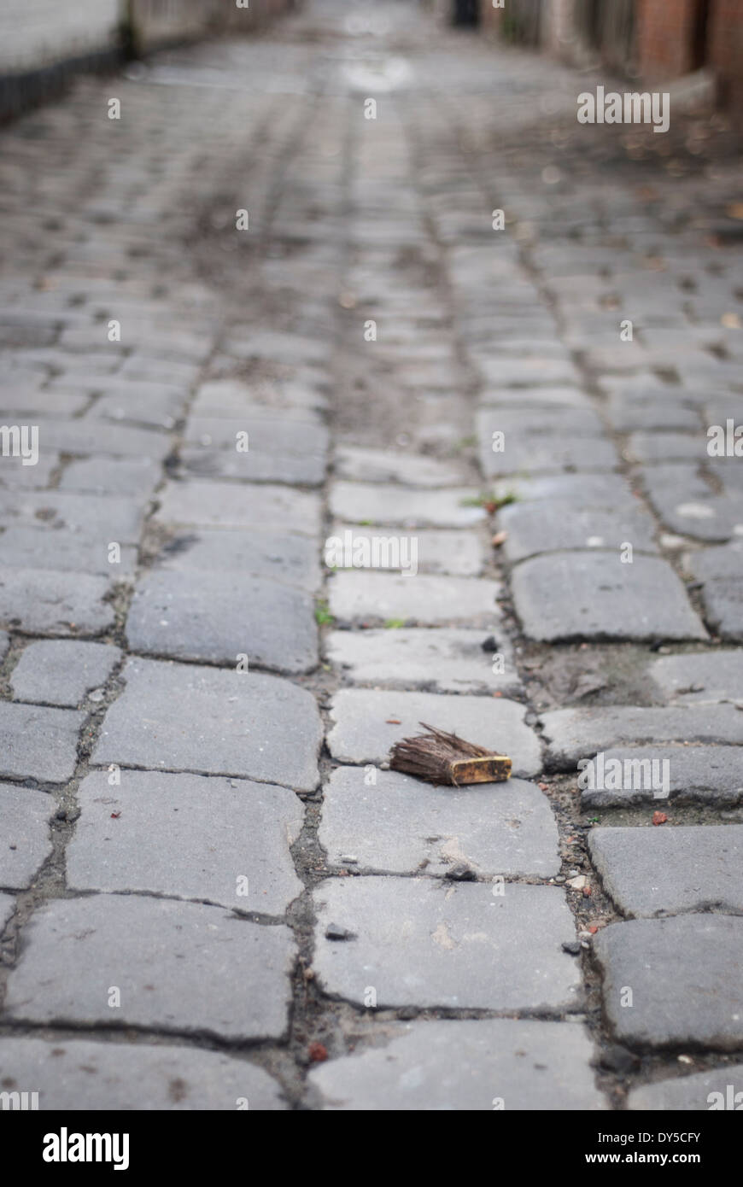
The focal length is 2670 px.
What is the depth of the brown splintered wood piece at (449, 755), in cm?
315.7
